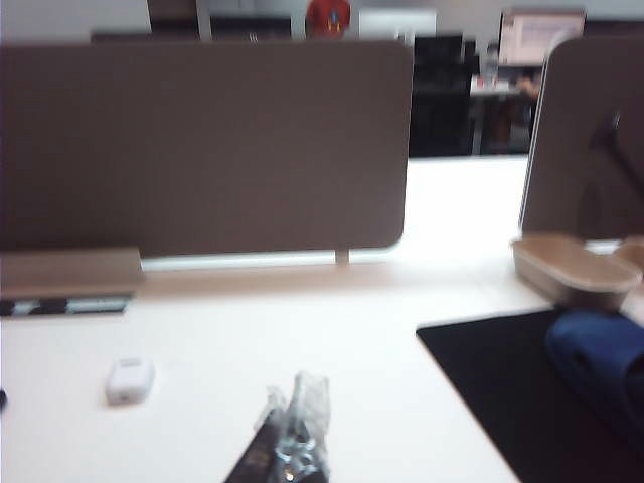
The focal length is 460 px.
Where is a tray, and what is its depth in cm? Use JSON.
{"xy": [574, 268], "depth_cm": 72.3}
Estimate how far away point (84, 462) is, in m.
0.41
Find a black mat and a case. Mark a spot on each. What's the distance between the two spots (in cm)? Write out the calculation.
Black mat: pixel (503, 372), depth ≈ 51.2 cm
Case: pixel (130, 378), depth ≈ 48.4 cm
Difference in the image plane ≈ 40.3 cm
Depth difference = 51.2 - 48.4 = 2.8 cm
Distance = √(difference in the image plane² + depth difference²) = √(40.3² + 2.8²) = 40.4 cm
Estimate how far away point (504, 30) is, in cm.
328.9
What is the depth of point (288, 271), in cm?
76.1
